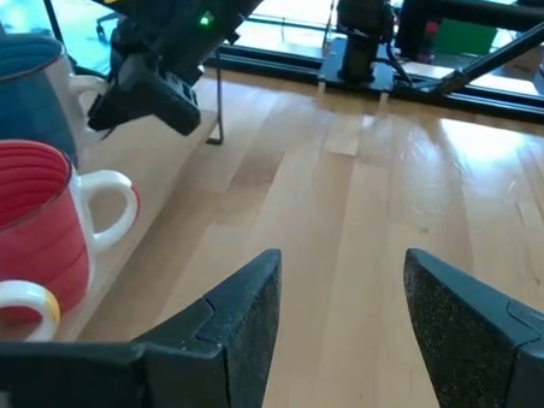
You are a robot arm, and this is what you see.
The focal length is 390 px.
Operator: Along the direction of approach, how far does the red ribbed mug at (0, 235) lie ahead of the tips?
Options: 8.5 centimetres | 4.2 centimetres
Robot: 8.5 centimetres
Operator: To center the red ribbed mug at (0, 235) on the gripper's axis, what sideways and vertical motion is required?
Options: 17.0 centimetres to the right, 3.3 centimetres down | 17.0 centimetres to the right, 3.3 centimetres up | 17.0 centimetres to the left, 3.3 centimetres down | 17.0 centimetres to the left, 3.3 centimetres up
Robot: 17.0 centimetres to the left, 3.3 centimetres down
